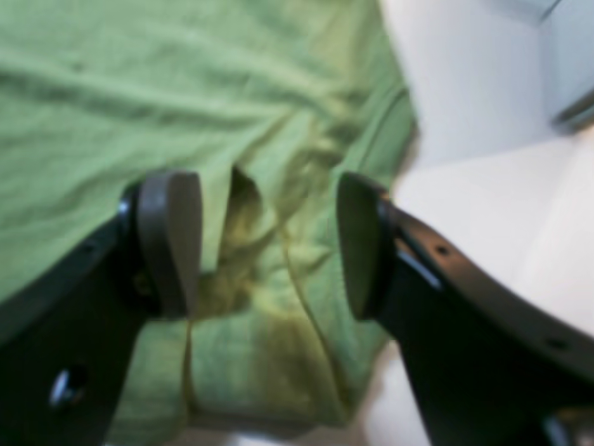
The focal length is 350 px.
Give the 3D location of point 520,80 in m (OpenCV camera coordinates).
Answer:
(0.163, -0.104, 0.268)

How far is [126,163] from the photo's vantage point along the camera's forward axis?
0.632ft

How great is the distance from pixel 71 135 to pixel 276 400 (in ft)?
0.60

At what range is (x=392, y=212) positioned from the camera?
89 millimetres

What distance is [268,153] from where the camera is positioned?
0.21m

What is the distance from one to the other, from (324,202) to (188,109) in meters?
0.10

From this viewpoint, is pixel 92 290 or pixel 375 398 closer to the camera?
pixel 92 290

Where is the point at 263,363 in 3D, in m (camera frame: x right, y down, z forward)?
(-0.016, 0.066, 0.162)

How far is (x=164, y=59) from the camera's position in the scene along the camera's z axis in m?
0.22

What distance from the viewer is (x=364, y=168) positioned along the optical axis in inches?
8.59

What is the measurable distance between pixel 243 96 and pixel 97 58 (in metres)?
0.10

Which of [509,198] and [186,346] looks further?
[509,198]

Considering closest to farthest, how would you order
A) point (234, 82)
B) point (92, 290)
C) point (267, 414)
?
point (92, 290) < point (267, 414) < point (234, 82)

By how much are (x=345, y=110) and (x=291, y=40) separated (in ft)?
0.21

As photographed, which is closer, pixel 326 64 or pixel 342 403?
pixel 342 403

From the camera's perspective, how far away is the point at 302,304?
179 millimetres

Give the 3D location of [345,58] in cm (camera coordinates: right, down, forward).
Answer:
(3.3, -11.3, 24.2)

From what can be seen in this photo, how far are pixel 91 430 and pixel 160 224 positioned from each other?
0.153 ft

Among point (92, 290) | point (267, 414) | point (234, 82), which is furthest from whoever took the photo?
point (234, 82)

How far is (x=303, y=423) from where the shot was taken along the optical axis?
164 millimetres

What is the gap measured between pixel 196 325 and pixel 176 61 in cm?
16.7

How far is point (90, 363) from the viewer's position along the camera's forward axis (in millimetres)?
70

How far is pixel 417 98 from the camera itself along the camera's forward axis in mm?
243
